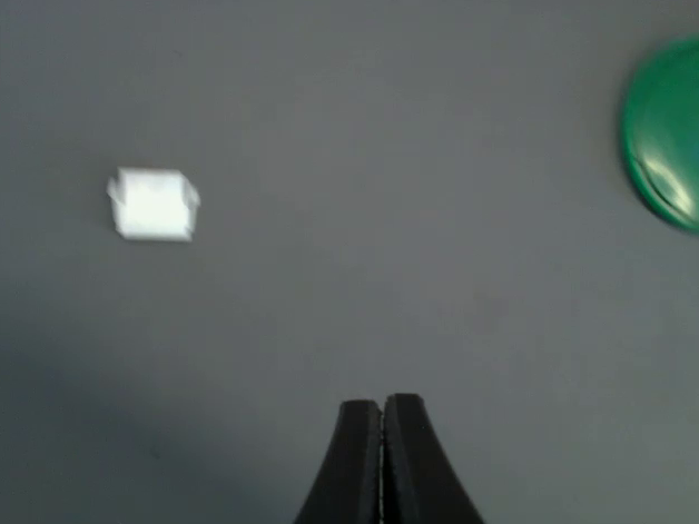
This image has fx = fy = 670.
depth at the white terminal at (155, 206) (mm): 260
the green lid at (668, 131) camera depth (mm): 308
distance the white terminal at (155, 206) to the green lid at (668, 131) (mm): 227
the spot at (282, 86) depth from viewpoint (mm): 278
the spot at (104, 52)–the spot at (226, 514) distance (mm): 188
depth at the spot at (464, 62) (mm): 295
3D dist the spot at (282, 86) to the spot at (464, 62) (mm): 80
estimated 3D distance, the spot at (332, 152) to the spot at (373, 125) (mm): 22
